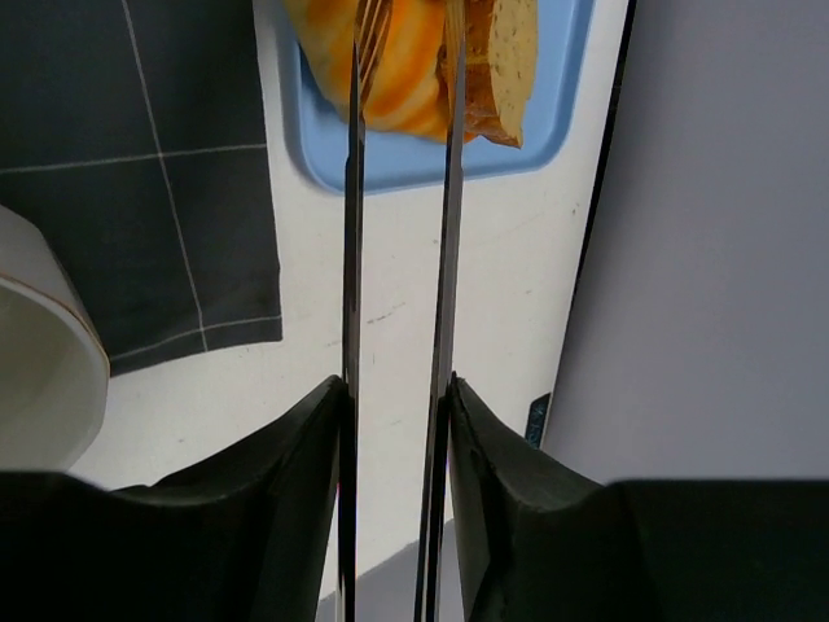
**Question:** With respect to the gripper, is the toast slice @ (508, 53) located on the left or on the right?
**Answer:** Right, no doubt.

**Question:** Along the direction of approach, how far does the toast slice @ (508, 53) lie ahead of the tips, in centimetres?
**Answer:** 18.5 cm ahead.

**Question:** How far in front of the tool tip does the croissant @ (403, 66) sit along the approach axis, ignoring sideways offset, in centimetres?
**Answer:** Estimated 15.6 cm.

